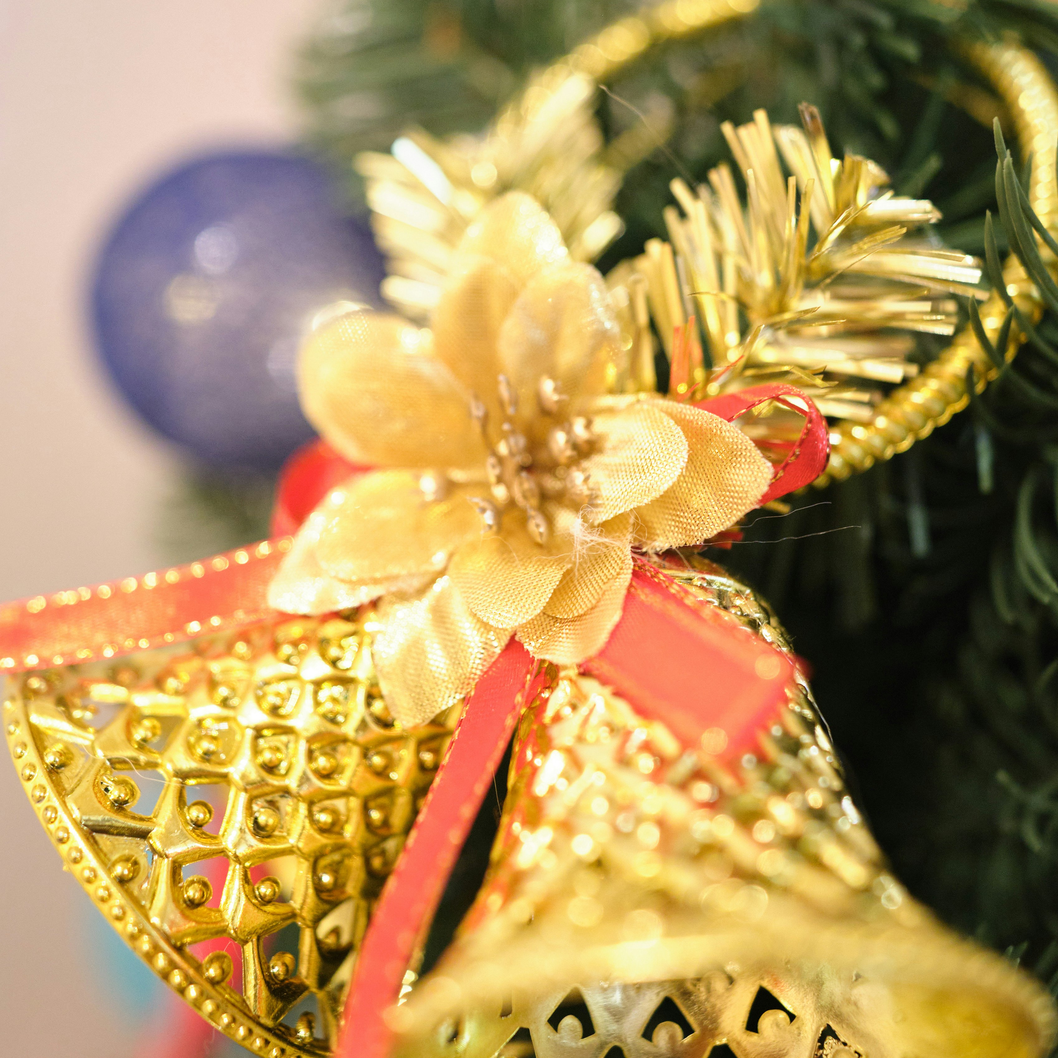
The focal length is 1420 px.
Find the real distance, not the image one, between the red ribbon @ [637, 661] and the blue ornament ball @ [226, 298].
3.7 in.

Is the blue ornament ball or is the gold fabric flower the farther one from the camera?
The blue ornament ball.

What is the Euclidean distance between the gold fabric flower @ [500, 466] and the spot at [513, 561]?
0.4 in.

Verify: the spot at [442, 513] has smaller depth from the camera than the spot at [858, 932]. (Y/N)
N.

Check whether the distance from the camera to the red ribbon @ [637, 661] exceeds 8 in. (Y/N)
N.

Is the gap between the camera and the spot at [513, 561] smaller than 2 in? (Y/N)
N.

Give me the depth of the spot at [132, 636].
5.6 in.

